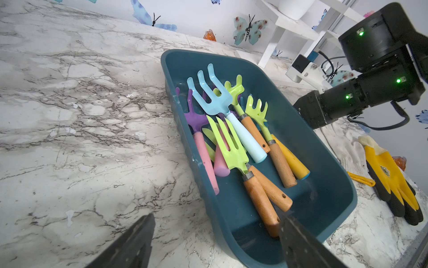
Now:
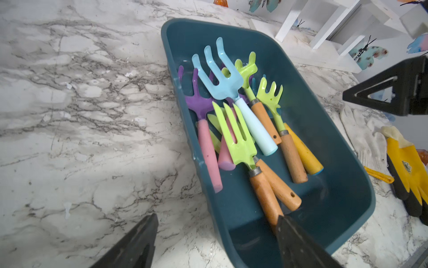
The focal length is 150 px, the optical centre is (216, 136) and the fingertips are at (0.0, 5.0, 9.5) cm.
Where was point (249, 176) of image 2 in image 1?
[243, 181]
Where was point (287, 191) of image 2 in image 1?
[278, 193]
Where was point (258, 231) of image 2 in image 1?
[253, 233]
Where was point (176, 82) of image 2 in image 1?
[175, 98]
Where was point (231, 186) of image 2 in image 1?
[226, 191]
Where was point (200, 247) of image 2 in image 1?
[199, 251]
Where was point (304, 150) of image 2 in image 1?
[291, 157]
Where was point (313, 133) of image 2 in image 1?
[298, 142]
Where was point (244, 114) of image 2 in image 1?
[235, 127]
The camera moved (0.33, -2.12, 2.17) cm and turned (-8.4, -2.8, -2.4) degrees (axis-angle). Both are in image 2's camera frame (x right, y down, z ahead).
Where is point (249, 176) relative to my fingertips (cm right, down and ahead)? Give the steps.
Same point in image 1: (243, 181)
Lens distortion: small
With the camera's turn undone = (243, 181) rotated by (8.4, 2.8, 2.4) degrees = (248, 159)
Disparity in y = 159 - 176 = -17 px
Pixels from centre = 159 - 136 = 23 px
Depth = (focal length * move down - pixels from centre * move ahead) / disparity = (150 * (-2.12) - 23 * 2.17) / (-17) = (-318 - 49.91) / (-17) = -367.91 / (-17) = 21.6 cm
Right of the camera ~ 4.9 cm
Down from the camera ~ 5.4 cm
Offset = (right, down, depth) - fingertips = (4.9, 5.4, 21.6) - (0.0, 5.0, 9.5) = (4.9, 0.4, 12.1) cm
Between the fingers? no
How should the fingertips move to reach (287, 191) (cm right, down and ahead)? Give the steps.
Same point in image 1: (278, 193)
Lens distortion: small
With the camera's turn undone = (278, 193) rotated by (8.4, 2.8, 2.4) degrees = (282, 172)
Disparity in y = 172 - 191 = -19 px
Pixels from centre = 172 - 136 = 36 px
Depth = (focal length * move down - pixels from centre * move ahead) / disparity = (150 * (-2.12) - 36 * 2.17) / (-19) = (-318 - 78.12) / (-19) = -396.12 / (-19) = 20.8 cm
Right of the camera ~ 9.8 cm
Down from the camera ~ 7.1 cm
Offset = (right, down, depth) - fingertips = (9.8, 7.1, 20.8) - (0.0, 5.0, 9.5) = (9.8, 2.1, 11.3) cm
Between the fingers? no
